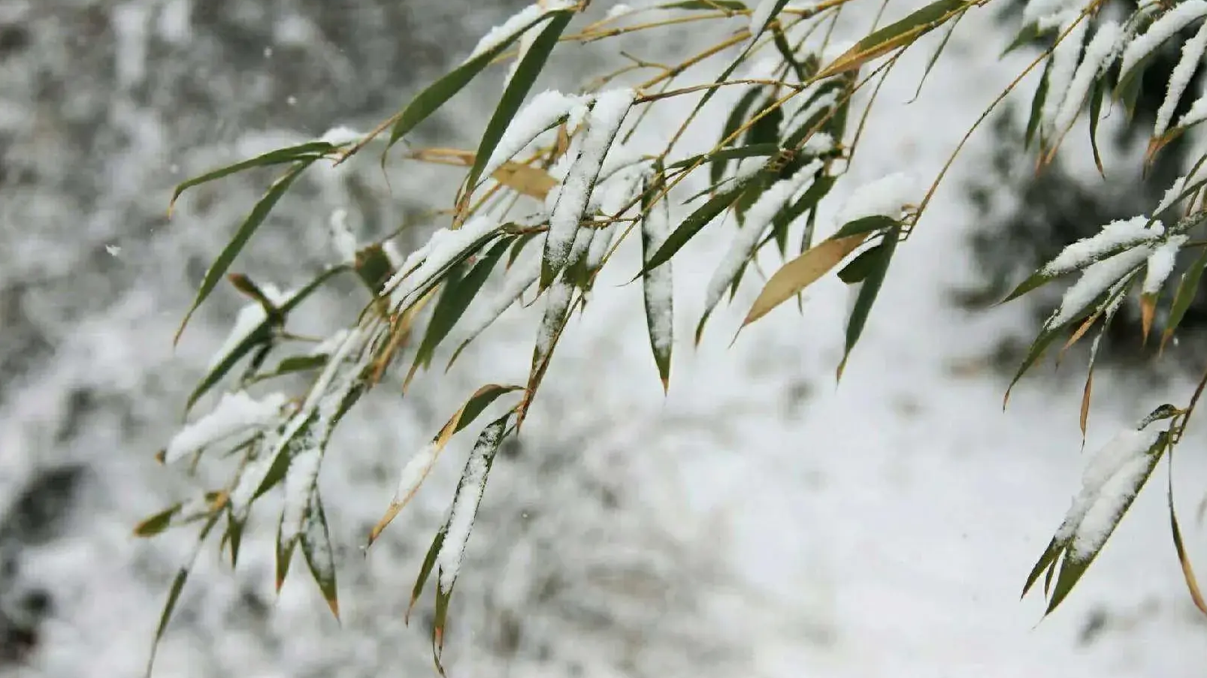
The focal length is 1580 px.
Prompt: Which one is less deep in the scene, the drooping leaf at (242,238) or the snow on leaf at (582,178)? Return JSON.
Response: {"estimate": "snow on leaf"}

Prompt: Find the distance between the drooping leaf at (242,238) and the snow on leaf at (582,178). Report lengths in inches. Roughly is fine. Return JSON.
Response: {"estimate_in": 8}

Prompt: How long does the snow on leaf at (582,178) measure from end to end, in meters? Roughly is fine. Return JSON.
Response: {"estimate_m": 0.09}

